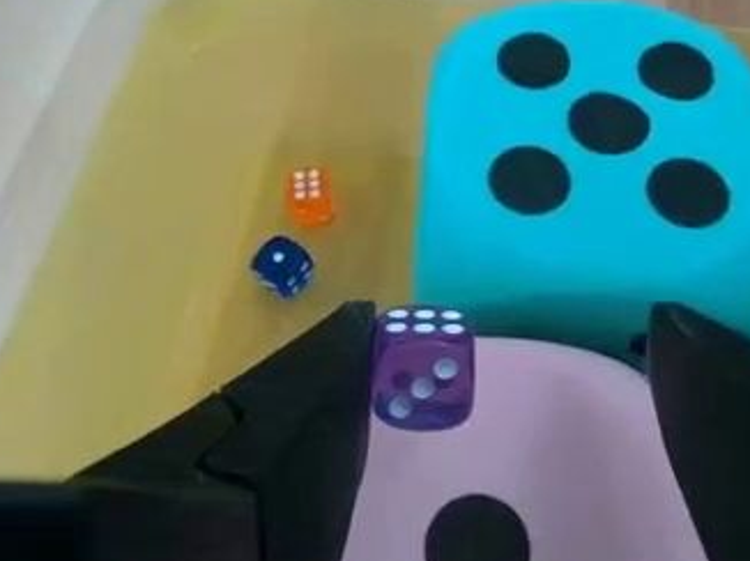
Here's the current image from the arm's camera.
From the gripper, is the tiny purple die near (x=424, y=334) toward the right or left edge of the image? left
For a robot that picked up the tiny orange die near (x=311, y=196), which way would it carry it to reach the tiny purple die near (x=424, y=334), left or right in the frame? right
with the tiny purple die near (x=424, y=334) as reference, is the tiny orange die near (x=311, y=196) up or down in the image up
